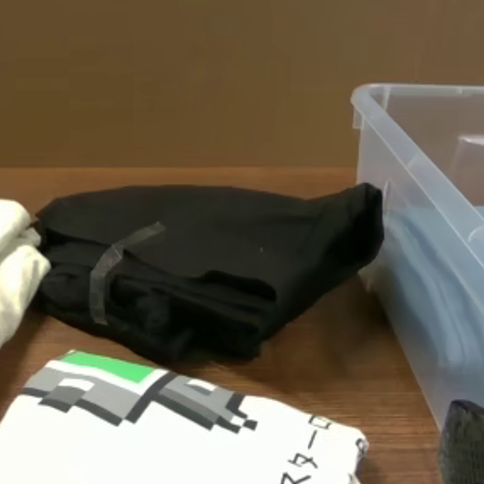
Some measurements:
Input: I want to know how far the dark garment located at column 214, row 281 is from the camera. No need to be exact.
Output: 13 in
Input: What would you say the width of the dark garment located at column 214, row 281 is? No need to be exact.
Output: 8 in
